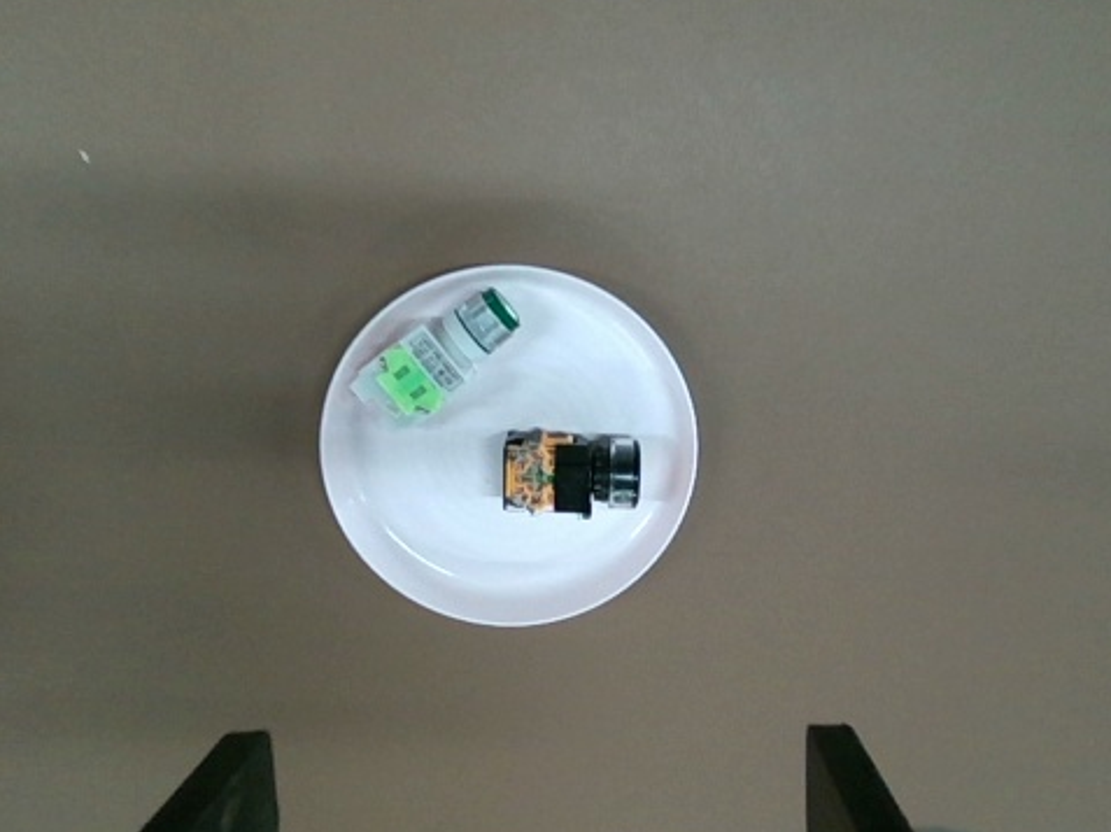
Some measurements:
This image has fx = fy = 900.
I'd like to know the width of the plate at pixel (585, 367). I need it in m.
around 0.186 m
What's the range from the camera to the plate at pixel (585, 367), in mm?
around 449 mm
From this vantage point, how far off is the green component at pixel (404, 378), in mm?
around 418 mm
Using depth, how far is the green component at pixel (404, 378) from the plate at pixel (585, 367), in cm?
around 9.0 cm
